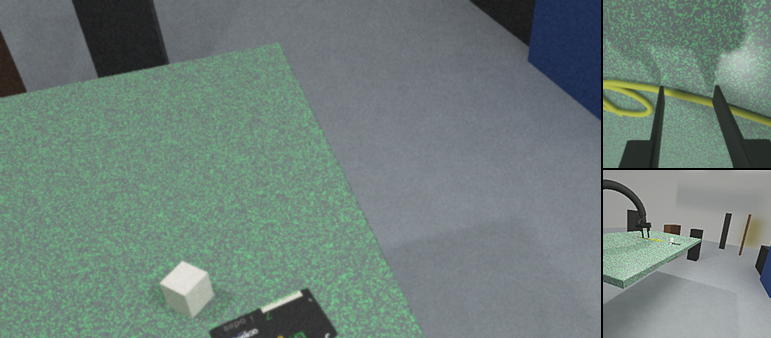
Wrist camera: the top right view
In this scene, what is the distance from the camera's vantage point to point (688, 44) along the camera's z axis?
0.107 metres

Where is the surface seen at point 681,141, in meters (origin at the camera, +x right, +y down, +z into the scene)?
(-0.008, 0.085, 0.197)

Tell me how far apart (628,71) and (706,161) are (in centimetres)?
19.5

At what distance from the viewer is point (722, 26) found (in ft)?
0.318

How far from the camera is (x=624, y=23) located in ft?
0.330

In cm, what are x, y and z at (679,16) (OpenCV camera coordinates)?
(-0.6, -4.8, 9.5)

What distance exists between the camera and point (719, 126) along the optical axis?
0.166 metres

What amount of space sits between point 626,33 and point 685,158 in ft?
0.699

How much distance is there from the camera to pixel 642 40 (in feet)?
0.353

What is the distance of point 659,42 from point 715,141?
151 millimetres

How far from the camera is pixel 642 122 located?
0.178 meters

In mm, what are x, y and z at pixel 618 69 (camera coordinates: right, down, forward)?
(-68, -14, 128)

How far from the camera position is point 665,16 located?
9.5 centimetres

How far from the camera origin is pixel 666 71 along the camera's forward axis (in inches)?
4.90

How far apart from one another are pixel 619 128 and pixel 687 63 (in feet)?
0.505

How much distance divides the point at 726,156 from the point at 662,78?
16.3 centimetres

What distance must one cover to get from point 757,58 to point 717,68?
0.030 m

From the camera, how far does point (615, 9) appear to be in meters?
0.095
